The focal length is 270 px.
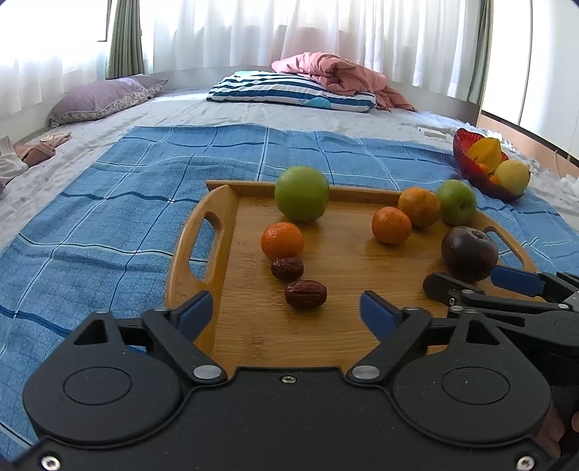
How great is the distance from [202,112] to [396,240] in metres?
0.783

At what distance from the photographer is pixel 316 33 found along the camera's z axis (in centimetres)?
126.2

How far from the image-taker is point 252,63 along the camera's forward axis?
1334 millimetres

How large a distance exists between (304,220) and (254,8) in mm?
1520

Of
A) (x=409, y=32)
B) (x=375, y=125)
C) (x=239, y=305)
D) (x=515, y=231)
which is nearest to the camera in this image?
(x=239, y=305)

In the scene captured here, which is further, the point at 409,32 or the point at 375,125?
the point at 409,32

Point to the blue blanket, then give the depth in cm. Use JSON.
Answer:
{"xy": [109, 224], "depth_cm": 25.8}

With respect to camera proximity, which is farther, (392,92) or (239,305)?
(392,92)

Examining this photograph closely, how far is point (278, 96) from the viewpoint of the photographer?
970 millimetres

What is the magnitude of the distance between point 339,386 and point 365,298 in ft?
0.263

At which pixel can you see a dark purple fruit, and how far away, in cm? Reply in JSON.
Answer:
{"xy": [469, 253], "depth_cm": 20.6}

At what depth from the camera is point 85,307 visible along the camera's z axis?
6.73 inches

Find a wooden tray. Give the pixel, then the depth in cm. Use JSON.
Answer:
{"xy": [337, 337], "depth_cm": 17.6}

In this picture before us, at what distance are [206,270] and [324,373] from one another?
16.6cm

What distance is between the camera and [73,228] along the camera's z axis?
0.247 m

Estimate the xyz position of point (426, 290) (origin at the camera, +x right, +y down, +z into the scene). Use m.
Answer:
(0.118, 0.054, 0.207)

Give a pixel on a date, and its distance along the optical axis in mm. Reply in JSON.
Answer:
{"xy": [305, 294], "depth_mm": 185}

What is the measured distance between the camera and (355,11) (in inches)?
46.21

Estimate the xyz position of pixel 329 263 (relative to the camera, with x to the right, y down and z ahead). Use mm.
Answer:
(36, 31, 237)

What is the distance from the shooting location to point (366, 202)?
33.2cm

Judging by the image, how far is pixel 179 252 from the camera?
0.184 metres
